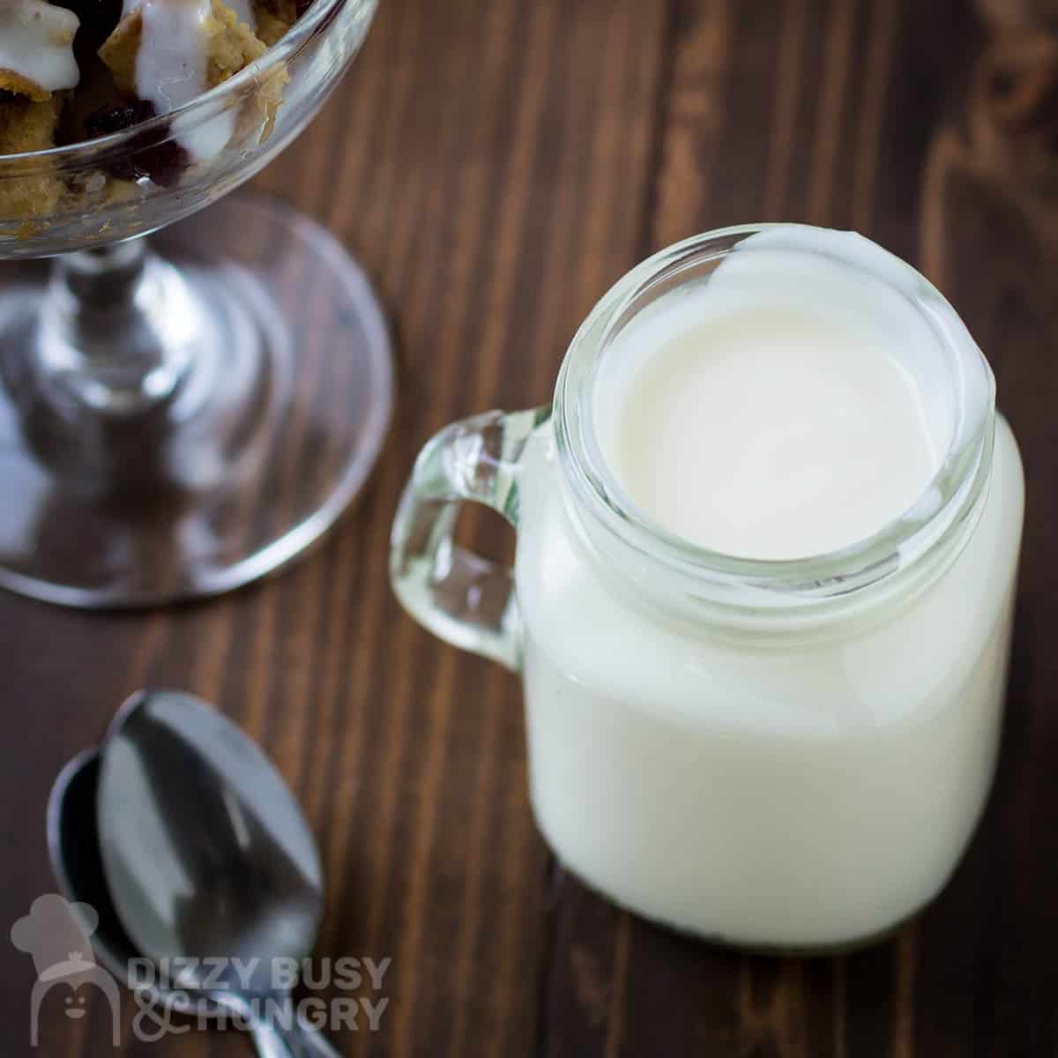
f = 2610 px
how wide would u say the spoon bowl located at (204,845) is
Measure in cm. Roughly is fine. Reply in plain English.
Approximately 3 cm.

how wide would u say the jar rim located at (777,572) is
Measure in cm. Roughly is fine. Reply in plain English.
Approximately 5 cm.

how wide would u say the glass mason jar with handle located at (729,654) is
Measure in cm. Roughly is fine. Reply in plain English.
Approximately 8 cm.

Depth reading at the metal spoon located at (93,880), in cm? Roughly is fine. Reply in plain English.
Its depth is about 38 cm.

Quick one: the jar rim located at (777,572) or the spoon bowl located at (204,845), which is farther out from the camera? Reply in plain English.
I'd go with the spoon bowl.

how long the spoon bowl located at (204,845) in real life
Measure in cm. Roughly is fine. Reply in plain English.
Roughly 5 cm.

